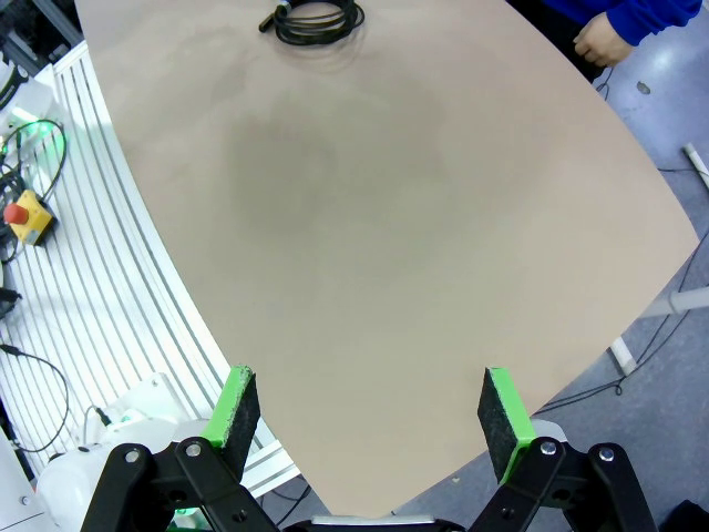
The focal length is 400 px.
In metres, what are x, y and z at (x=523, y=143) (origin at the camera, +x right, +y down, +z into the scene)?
(0.207, -0.162, 0.447)

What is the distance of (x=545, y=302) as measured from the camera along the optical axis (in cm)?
41.4

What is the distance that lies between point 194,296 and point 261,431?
9.34 inches

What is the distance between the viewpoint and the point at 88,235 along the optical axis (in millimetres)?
610

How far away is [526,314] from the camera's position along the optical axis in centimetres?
41.3

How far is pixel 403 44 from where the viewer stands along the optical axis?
477 millimetres

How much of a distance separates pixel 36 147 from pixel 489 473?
1.601 meters

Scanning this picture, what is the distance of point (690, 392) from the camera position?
117.9 centimetres

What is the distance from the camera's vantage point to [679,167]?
54.19 inches

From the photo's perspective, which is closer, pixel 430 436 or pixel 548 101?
pixel 430 436

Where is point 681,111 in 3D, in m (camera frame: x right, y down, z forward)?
(1.662, -0.834, 1.419)

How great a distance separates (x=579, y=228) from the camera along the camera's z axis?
1.398ft

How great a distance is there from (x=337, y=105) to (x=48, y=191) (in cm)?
61.9

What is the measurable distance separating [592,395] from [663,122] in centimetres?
133.8

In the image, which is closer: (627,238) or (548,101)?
(627,238)

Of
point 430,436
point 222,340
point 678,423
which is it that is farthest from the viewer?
point 678,423

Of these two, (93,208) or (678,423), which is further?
(678,423)

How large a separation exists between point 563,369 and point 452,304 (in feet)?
0.495

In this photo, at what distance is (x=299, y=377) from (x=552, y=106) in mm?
461

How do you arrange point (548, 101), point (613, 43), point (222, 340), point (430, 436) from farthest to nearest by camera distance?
1. point (613, 43)
2. point (548, 101)
3. point (222, 340)
4. point (430, 436)

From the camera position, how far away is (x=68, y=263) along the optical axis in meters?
0.604

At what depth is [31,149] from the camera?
65.1cm

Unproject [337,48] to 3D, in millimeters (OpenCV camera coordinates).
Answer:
(-24, -305, 480)
